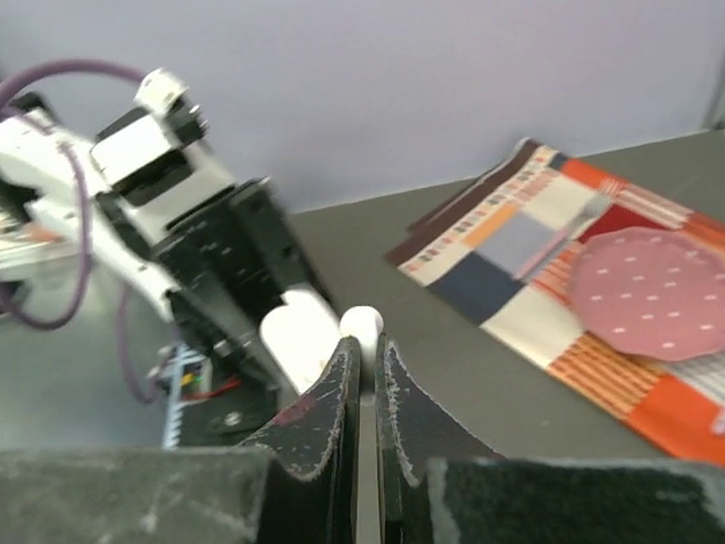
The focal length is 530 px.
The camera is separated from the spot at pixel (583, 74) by 76.0 cm.
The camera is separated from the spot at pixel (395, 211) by 78.8 cm.
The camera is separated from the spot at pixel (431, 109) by 78.3 cm.
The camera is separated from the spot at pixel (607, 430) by 52.3 cm.
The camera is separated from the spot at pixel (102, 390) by 66.2 cm.
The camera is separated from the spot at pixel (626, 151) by 79.5 cm.
